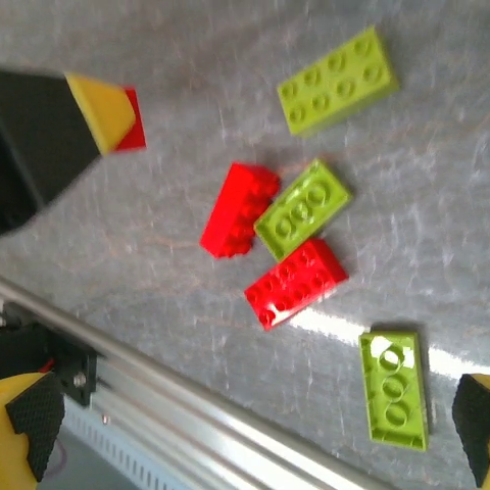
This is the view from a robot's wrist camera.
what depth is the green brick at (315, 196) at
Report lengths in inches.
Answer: Around 9.8in.
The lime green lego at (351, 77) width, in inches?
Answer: The lime green lego at (351, 77): about 1.4in.
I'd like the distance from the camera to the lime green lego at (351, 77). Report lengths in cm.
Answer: The depth is 21.7cm.
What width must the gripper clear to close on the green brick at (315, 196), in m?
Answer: It measures about 0.033m.
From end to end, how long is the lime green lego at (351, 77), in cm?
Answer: Looks like 6.4cm.
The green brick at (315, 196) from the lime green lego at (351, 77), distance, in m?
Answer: About 0.071m, straight-line.
